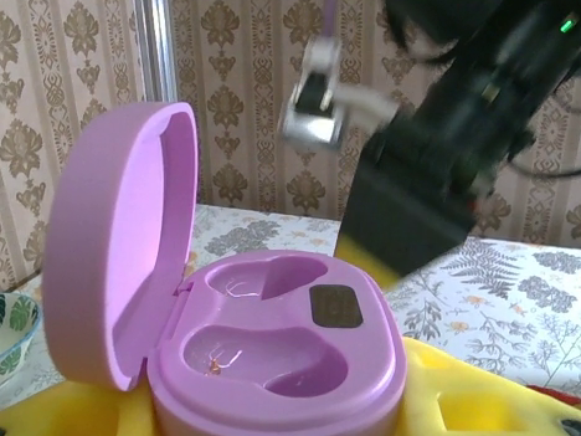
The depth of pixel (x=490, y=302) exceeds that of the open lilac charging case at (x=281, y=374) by 48 centimetres.
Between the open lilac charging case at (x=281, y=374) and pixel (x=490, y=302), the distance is 53 centimetres.
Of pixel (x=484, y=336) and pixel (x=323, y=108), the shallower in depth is pixel (x=323, y=108).
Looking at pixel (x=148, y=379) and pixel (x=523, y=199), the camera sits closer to pixel (x=148, y=379).
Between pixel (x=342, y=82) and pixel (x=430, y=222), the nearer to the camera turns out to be pixel (x=430, y=222).
